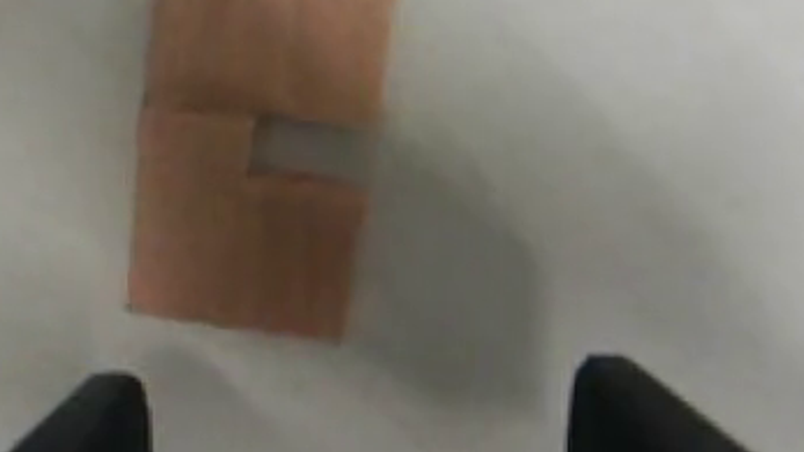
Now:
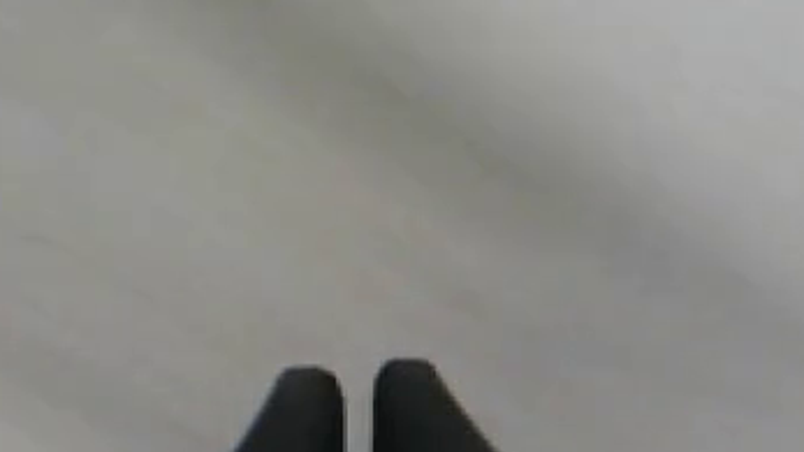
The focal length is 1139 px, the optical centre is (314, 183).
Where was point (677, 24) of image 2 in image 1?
out of view
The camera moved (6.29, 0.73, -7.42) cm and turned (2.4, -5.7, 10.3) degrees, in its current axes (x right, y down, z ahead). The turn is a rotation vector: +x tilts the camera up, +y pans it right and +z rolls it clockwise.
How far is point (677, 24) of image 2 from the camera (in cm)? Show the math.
In image 1: out of view, so can't triangulate
Depth by eye: about 19.1 cm
